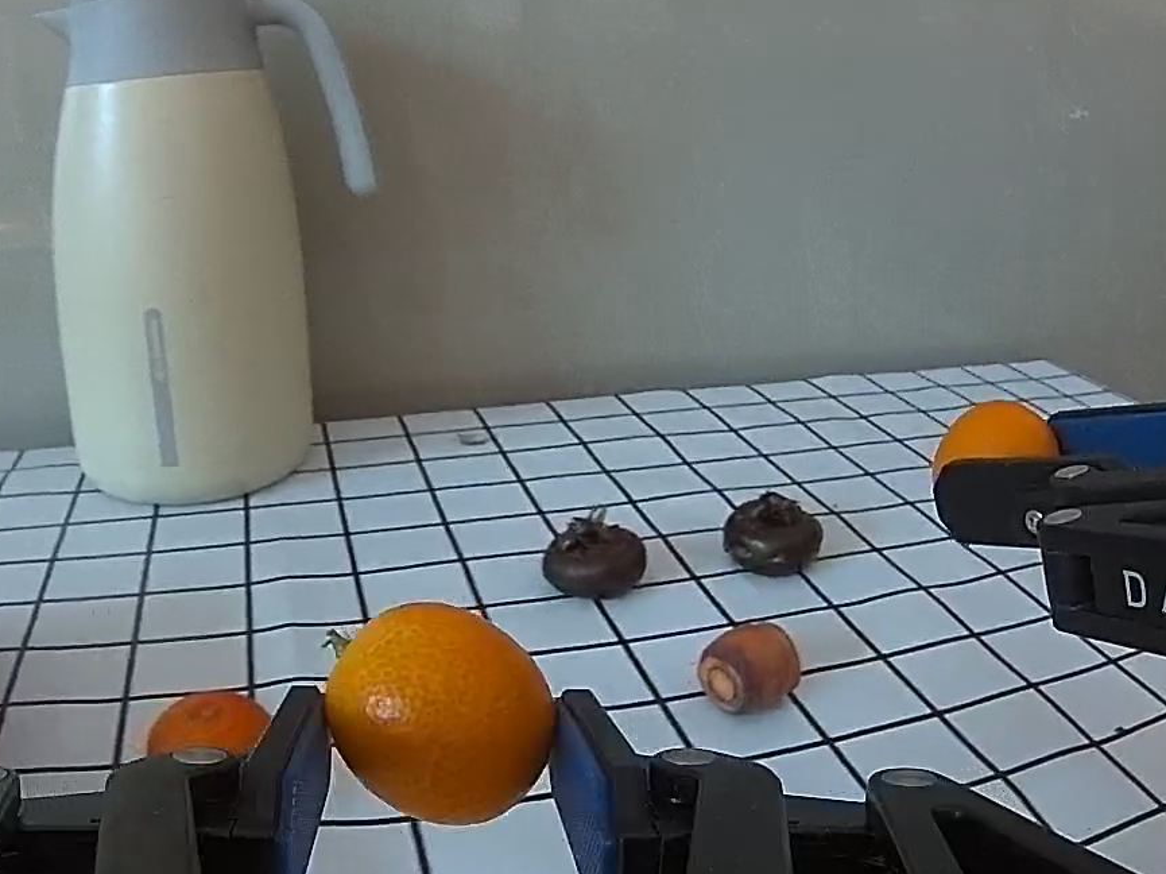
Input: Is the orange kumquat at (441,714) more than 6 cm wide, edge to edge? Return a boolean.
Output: false
